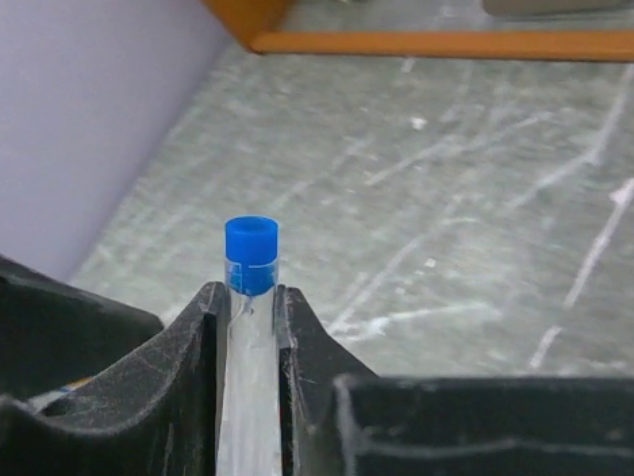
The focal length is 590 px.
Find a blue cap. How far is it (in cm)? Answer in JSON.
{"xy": [252, 241], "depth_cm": 13.8}
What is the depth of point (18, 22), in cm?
59.3
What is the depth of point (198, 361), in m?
0.10
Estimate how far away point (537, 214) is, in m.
0.41
